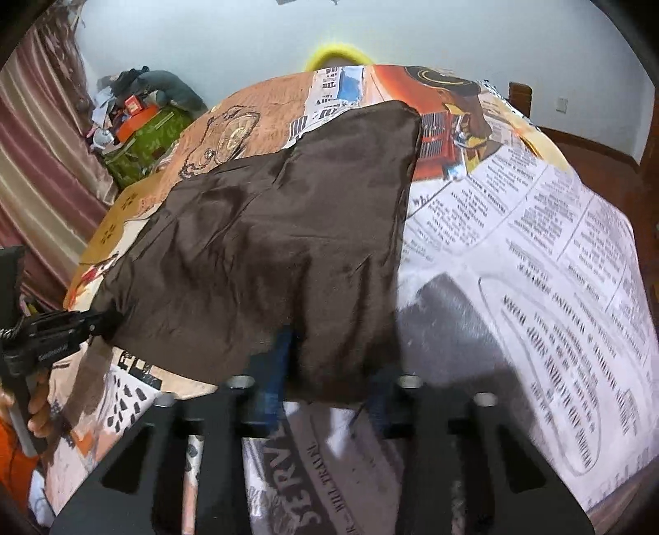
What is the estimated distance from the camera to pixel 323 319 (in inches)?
4.90

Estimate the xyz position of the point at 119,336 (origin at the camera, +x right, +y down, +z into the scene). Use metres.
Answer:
(-0.181, 0.057, 0.168)

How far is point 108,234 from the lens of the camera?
555 mm

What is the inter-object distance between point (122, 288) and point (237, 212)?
0.497ft

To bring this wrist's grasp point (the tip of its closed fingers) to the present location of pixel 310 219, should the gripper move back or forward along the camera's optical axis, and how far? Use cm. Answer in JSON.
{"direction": "forward", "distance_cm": 3.1}

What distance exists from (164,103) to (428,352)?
5.628ft

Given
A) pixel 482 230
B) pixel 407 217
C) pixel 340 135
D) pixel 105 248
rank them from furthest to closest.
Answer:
pixel 105 248, pixel 340 135, pixel 407 217, pixel 482 230

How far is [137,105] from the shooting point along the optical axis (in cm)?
90.6

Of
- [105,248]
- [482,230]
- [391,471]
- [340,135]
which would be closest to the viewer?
[391,471]

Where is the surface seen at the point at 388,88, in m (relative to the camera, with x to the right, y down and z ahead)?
(0.119, -0.336, 0.364)

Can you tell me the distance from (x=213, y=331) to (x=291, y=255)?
68 millimetres

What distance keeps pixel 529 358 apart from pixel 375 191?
0.136m

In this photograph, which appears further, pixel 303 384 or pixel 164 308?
pixel 164 308

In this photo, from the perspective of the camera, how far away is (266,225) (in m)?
0.166

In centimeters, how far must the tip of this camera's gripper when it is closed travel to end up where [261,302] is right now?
4.4

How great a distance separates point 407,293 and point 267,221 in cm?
10.3

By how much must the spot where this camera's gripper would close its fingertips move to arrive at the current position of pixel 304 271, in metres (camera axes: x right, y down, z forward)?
(-0.011, -0.037, 0.012)

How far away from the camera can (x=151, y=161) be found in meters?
1.119

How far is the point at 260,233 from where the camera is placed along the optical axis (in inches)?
6.44

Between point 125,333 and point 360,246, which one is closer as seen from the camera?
point 360,246

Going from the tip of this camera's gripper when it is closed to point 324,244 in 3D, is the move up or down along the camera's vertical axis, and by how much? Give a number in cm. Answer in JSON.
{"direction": "up", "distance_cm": 5.3}

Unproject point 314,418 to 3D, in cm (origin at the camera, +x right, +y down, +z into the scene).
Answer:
(-0.4, 7.1, 10.9)

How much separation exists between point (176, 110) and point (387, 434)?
5.842 ft

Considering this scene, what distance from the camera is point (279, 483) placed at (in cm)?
9.2

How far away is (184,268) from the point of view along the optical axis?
177 millimetres

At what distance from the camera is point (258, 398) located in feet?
0.247

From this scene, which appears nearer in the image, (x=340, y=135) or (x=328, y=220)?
(x=328, y=220)
